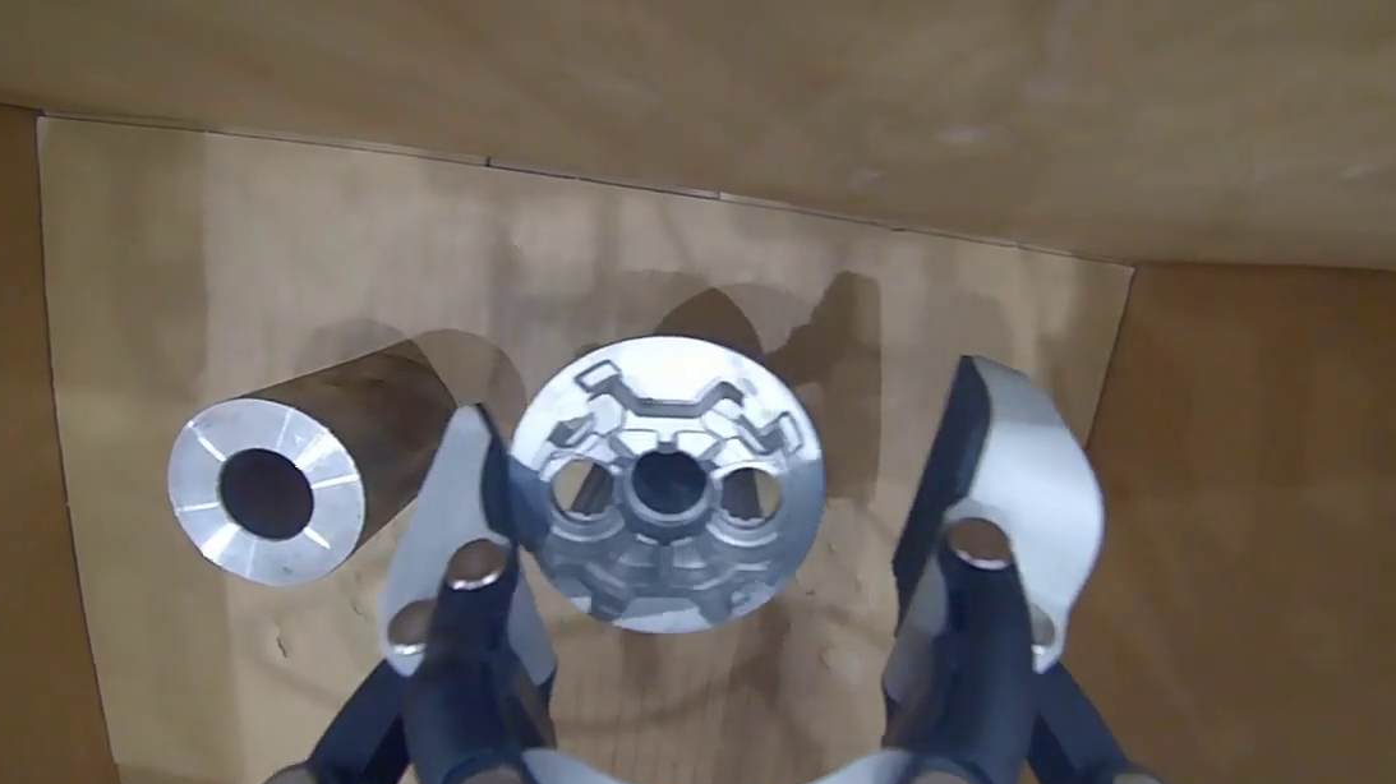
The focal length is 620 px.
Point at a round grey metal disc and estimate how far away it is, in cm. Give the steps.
Location: (682, 552)
Edges: (521, 502), (822, 465)
Apparent size = √((822 − 521)² + (502 − 465)²) = 303 px
Real size ≈ 5.2 cm
Depth = focal length × real size ÷ apparent size = 620 × 5.2 ÷ 303 = 10.6 cm
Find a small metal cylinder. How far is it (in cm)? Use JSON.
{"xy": [285, 478], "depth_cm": 12.7}
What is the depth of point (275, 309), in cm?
15.6
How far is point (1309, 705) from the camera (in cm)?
10.6
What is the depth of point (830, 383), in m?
0.168
